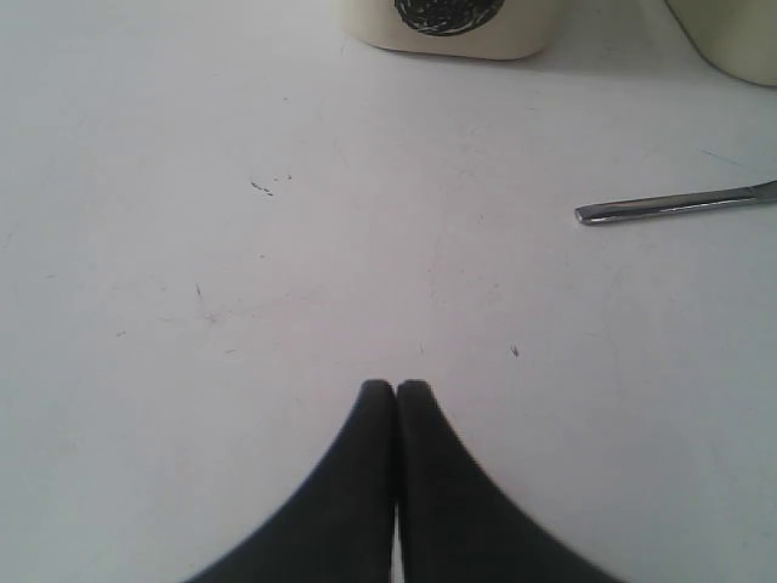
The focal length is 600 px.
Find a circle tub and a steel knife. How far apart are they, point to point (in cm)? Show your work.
Circle tub: pixel (449, 26), depth ≈ 38.1 cm
Steel knife: pixel (674, 203), depth ≈ 32.9 cm
Difference in the image plane ≈ 16.6 cm
Depth difference = 38.1 - 32.9 = 5.2 cm
Straight-line distance = √(difference in the image plane² + depth difference²) = √(16.6² + 5.2²) = 17.4 cm
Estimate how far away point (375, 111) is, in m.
0.362
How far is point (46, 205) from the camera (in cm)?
28.2
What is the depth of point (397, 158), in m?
0.333
